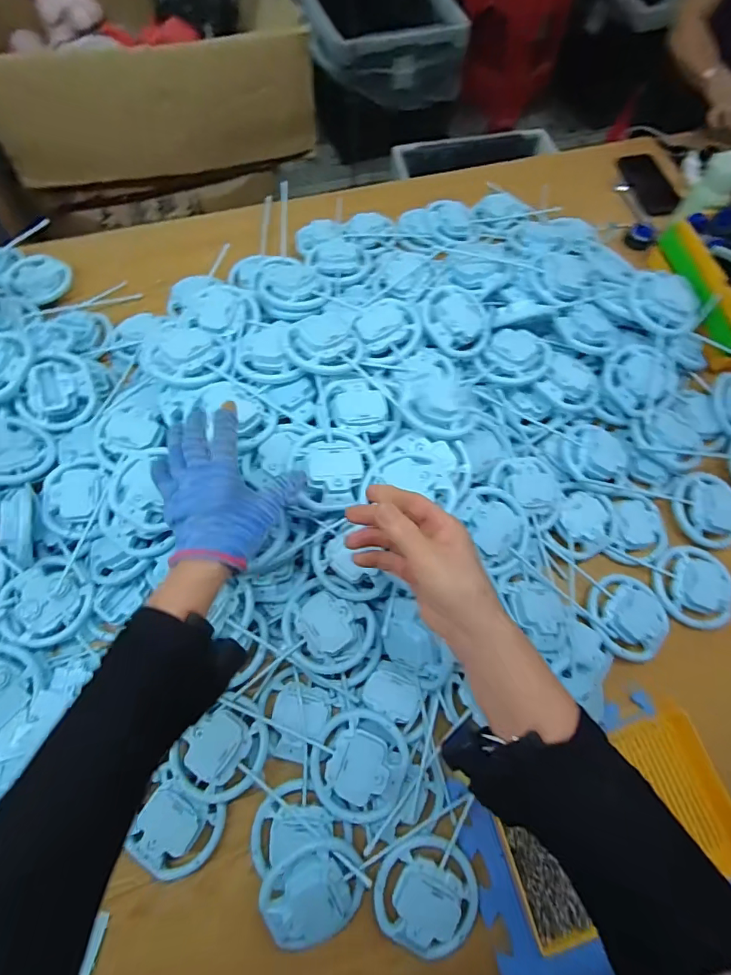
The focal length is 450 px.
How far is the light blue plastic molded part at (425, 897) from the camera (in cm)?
45.9
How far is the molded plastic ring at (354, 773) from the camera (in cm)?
47.8
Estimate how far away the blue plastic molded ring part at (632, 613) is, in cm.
56.9
